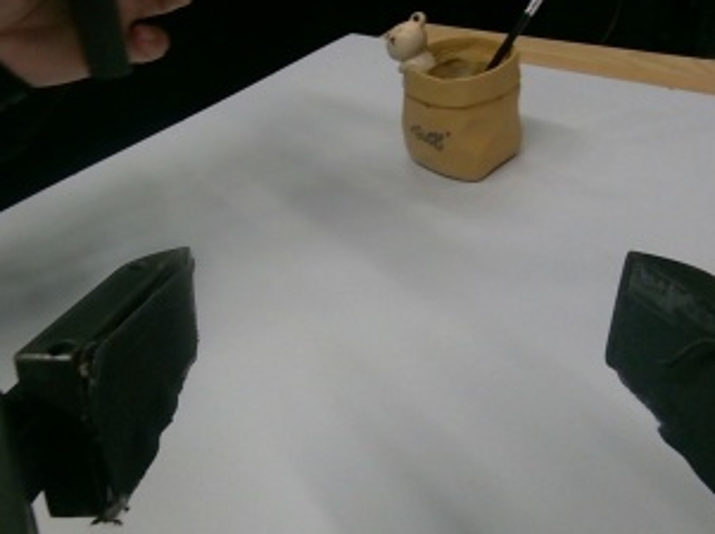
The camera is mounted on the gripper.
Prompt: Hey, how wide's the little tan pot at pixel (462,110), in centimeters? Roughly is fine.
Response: Best guess: 7 centimeters.

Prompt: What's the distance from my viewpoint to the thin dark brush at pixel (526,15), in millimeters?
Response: 323 millimeters or so.

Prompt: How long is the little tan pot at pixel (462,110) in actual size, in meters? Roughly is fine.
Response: close to 0.11 meters

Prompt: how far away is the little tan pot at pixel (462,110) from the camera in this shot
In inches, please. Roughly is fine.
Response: Approximately 13 inches.

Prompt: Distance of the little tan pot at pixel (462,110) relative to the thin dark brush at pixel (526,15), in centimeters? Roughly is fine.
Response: It's about 7 centimeters.

